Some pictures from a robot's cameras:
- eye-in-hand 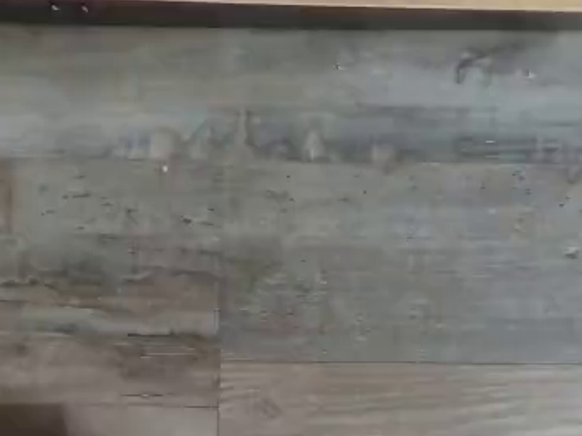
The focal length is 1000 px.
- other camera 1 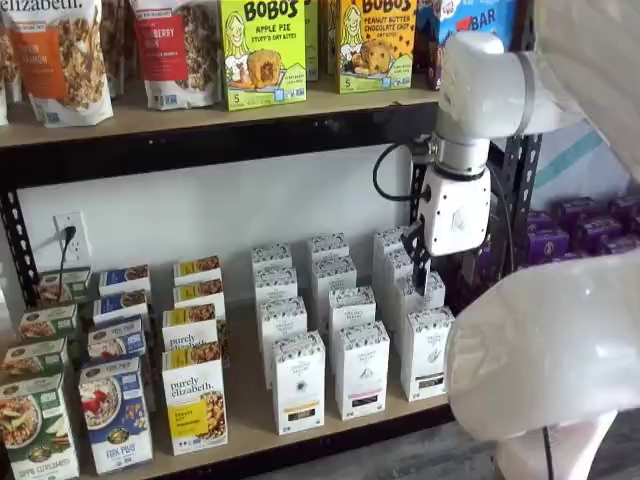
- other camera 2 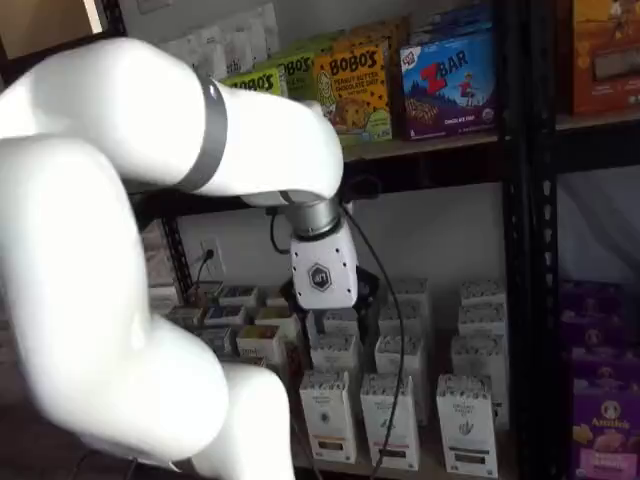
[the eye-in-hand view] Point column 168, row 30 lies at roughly 28.4 in from the camera.
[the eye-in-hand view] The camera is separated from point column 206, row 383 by 27.5 in.
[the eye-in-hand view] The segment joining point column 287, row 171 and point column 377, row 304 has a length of 4.5 in.
